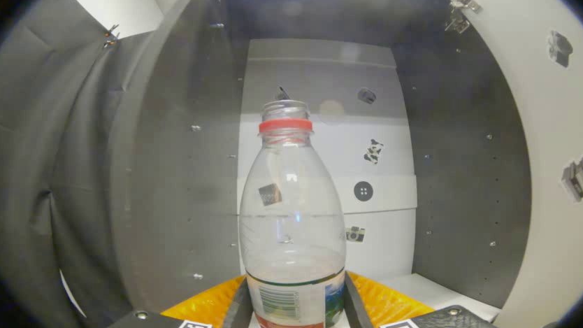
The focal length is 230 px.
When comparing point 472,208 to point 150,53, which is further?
point 472,208

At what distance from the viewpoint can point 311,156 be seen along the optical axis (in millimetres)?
121

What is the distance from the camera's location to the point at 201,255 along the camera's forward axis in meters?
0.212

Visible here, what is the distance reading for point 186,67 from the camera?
176 millimetres

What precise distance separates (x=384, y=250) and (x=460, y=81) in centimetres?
38.7

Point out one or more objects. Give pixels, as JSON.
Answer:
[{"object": "clear plastic bottle", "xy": [293, 237]}, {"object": "open cabinet door", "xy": [558, 139]}]

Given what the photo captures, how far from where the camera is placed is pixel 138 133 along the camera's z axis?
0.118 m

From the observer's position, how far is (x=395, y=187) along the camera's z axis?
1.361 ft

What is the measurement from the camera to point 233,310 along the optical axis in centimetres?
9.0

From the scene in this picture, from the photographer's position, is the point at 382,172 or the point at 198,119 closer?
the point at 198,119

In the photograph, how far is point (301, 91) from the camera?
0.460 m

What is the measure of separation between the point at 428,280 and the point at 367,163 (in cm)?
31.0

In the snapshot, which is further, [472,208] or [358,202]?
[358,202]

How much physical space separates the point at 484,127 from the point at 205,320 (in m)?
0.372

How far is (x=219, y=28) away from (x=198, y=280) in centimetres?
35.6

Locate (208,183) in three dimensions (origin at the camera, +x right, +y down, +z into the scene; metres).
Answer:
(-0.101, 0.027, 0.257)

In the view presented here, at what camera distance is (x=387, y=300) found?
92 millimetres

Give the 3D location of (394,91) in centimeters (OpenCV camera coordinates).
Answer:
(24.6, -19.9, 46.4)
